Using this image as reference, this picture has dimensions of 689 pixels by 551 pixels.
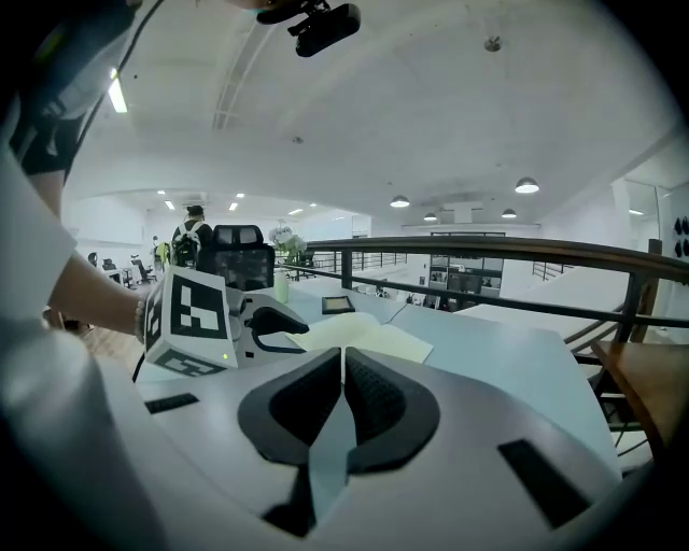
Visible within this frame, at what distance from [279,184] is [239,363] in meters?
3.199

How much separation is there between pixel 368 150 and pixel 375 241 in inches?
119.52

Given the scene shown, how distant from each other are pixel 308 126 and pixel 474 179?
12.479 feet

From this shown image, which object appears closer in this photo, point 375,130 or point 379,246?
point 379,246

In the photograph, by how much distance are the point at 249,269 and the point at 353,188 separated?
3227 millimetres

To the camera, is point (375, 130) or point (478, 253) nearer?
point (478, 253)

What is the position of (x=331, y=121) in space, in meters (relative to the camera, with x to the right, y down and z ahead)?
(-0.216, -2.470, 2.145)

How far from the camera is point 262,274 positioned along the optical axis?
3.218 ft

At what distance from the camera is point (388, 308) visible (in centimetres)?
55.9

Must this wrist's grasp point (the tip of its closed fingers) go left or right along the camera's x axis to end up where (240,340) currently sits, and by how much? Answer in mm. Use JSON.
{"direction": "left", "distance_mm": 107}

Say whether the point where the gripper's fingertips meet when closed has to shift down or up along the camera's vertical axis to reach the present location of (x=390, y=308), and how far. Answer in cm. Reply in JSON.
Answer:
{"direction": "down", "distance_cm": 8.2}

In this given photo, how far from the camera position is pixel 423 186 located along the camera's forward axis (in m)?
3.855

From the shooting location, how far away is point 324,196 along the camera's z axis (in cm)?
321.1

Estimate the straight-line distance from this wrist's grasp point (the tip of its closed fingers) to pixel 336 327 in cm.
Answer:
30.5

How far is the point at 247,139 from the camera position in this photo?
2.061m

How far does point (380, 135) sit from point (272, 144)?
1.901 m

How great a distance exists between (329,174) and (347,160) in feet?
1.553

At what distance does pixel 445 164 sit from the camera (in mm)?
2847

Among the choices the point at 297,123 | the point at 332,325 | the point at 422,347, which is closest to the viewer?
the point at 422,347

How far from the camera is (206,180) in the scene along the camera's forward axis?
2.010 meters

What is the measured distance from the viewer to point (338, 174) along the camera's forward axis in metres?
3.110

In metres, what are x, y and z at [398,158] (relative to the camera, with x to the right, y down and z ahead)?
(1.151, -2.352, 2.962)

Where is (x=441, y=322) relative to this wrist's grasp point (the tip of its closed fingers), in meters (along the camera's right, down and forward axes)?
(0.298, 0.102, 0.326)

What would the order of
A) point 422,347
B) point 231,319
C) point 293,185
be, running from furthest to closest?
point 293,185, point 422,347, point 231,319

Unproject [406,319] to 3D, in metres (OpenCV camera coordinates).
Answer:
(0.190, 0.149, 0.470)

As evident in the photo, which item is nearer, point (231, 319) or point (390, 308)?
point (231, 319)

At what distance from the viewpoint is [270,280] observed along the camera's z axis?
1008 millimetres
